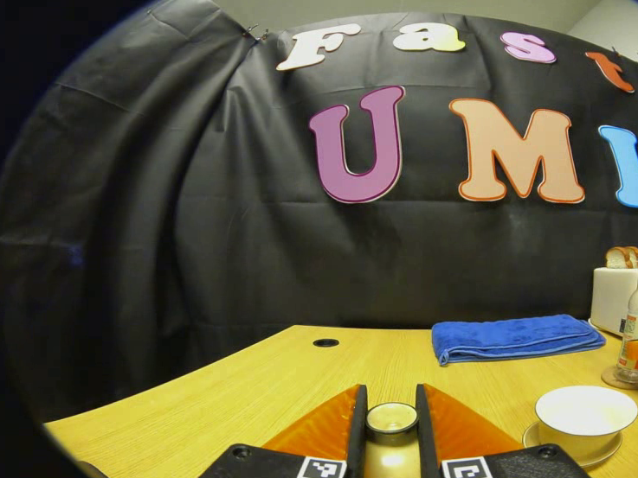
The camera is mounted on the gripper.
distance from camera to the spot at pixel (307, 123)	0.73 m
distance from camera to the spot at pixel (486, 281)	0.53 m
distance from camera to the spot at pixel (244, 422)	0.22 m
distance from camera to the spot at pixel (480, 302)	0.54 m
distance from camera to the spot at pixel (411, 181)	0.61 m
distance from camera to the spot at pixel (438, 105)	0.59 m
